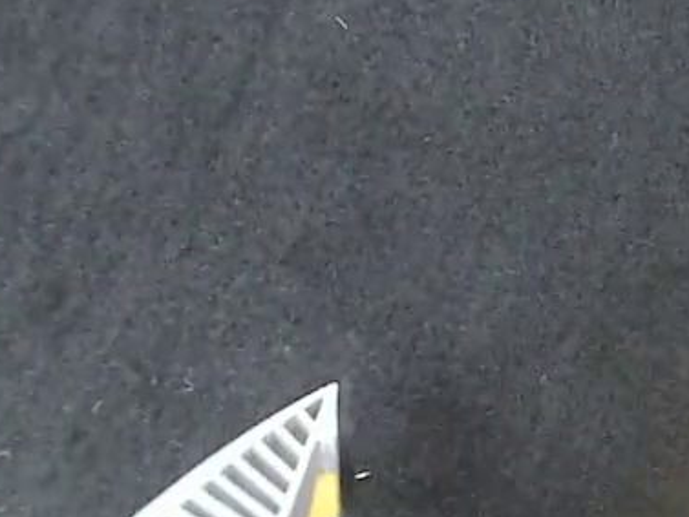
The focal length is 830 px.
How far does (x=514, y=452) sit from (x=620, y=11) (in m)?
0.102

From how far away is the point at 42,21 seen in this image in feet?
0.573

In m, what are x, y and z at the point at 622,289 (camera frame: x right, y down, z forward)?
(0.058, 0.007, 0.172)

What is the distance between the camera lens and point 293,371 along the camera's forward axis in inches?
6.36

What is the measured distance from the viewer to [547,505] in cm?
15.9

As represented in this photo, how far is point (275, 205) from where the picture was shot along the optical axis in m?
0.169

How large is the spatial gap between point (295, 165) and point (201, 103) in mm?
23

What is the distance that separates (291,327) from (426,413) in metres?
0.031

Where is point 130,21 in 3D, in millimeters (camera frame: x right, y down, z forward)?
(-44, -49, 176)

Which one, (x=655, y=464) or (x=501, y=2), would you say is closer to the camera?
(x=655, y=464)

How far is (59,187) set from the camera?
166 mm

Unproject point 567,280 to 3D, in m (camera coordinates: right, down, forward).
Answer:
(0.047, 0.005, 0.171)

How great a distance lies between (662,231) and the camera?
176mm

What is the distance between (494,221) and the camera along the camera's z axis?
0.173 metres

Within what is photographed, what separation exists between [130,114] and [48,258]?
0.033 m

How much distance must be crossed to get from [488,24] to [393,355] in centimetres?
7.7

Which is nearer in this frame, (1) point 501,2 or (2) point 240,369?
(2) point 240,369

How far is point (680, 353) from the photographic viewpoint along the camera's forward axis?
6.67 inches

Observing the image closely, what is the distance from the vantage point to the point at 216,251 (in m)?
0.166

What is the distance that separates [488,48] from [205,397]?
0.096m
